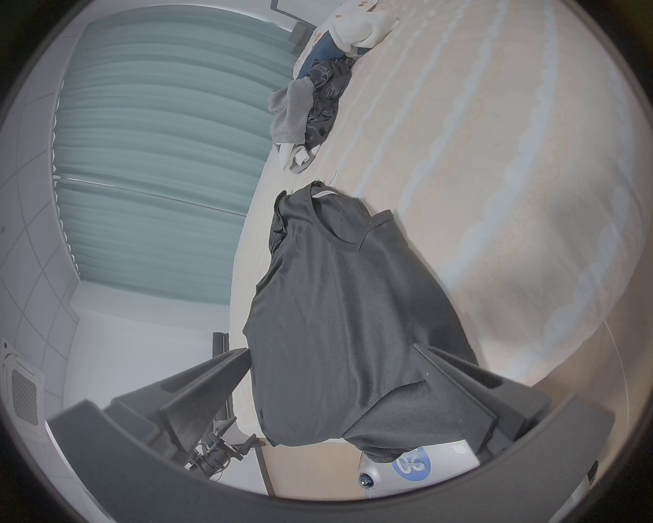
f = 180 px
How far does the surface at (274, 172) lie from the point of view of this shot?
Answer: 735 mm
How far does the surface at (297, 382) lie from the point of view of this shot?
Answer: 253 mm
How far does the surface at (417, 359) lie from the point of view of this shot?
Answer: 82 mm
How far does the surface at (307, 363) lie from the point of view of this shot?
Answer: 236 mm
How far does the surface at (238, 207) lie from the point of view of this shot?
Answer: 1618 mm
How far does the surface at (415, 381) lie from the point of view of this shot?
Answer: 106 mm
